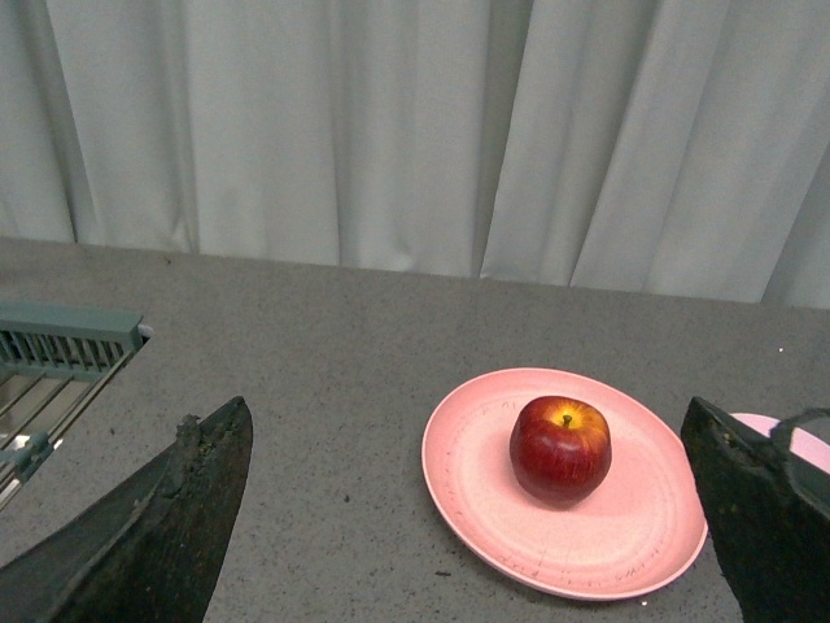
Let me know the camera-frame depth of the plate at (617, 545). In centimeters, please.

It's about 38.4 cm away.

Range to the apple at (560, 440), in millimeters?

Looks like 374 mm.

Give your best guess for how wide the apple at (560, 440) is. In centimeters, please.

Roughly 7.3 cm.

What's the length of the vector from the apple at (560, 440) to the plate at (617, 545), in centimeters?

~9.4 cm

